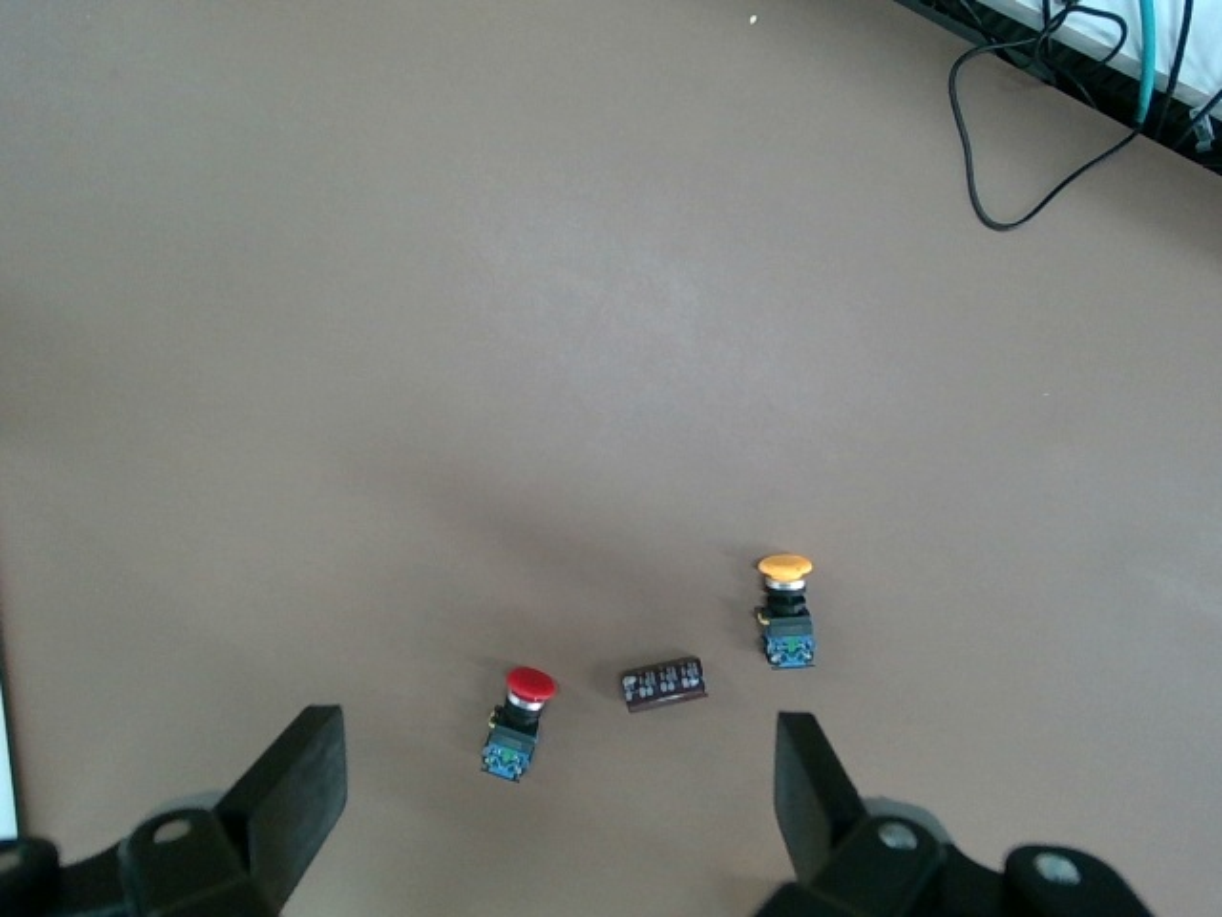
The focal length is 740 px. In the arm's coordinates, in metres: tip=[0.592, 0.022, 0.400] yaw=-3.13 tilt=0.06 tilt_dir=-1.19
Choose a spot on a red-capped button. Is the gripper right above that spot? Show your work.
Red-capped button: at (531, 686)
Spot straight below the gripper: (608, 508)
Gap right in the picture: about -0.060 m
Gap up in the picture: about -0.132 m
Picture right, in the arm's axes = (cos(yaw), sin(yaw)) = (cos(-3.13), sin(-3.13)) = (-1.000, -0.012)
Picture up, in the arm's axes = (-sin(yaw), cos(yaw)) = (0.012, -1.000)
Move = gap right * picture right + gap up * picture up = -0.060 * (-1.000, -0.012) + (-0.132) * (0.012, -1.000) = (0.058, 0.133) m
Target = tip + move = (0.592, 0.022) + (0.058, 0.133) = (0.650, 0.155) m
Distance to move = sqrt(0.058^2 + 0.133^2) = 0.145 m
Lined up (within 0.02 m)? 0.145 >= 0.02, so no
